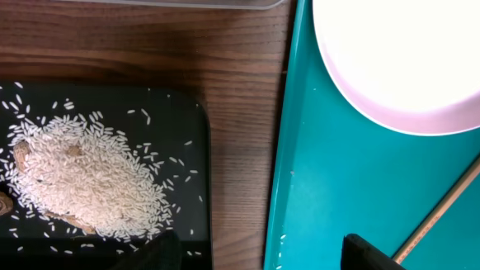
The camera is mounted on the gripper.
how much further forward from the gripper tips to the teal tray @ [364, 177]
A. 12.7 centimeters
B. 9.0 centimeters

A.

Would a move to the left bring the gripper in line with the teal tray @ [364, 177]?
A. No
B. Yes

A.

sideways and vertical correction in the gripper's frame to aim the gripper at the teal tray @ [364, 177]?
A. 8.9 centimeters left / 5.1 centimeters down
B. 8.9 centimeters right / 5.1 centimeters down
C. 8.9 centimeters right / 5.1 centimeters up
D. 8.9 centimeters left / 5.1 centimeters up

B.

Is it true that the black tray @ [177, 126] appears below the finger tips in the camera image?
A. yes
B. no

B.

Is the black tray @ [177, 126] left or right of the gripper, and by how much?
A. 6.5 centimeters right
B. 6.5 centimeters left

B.

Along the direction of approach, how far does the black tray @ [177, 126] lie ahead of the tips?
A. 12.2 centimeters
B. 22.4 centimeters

A.

